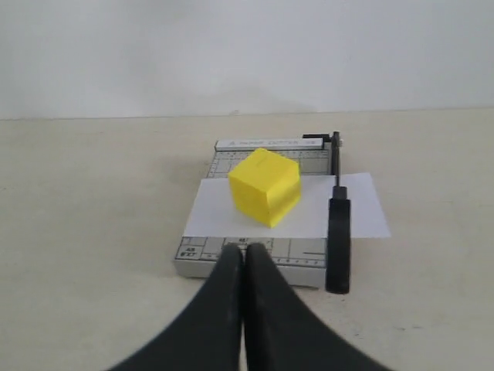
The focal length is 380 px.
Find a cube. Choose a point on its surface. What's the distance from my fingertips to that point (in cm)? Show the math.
Where the fingertips would meet: at (243, 270), depth ≈ 12.0 cm
Cube: at (265, 185), depth ≈ 42.3 cm
Ahead = object depth − fingertip depth = 42.3 − 12.0 = 30.3 cm
Right of the fingertips ≈ 2.2 cm
Down from the fingertips ≈ -1.4 cm
Total distance = √(ahead² + right² + down²) = √(30.3² + 2.2² + (-1.4)²) = 30.4 cm
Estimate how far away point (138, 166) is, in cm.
66.1
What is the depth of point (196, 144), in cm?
67.8
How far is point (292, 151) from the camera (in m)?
0.558
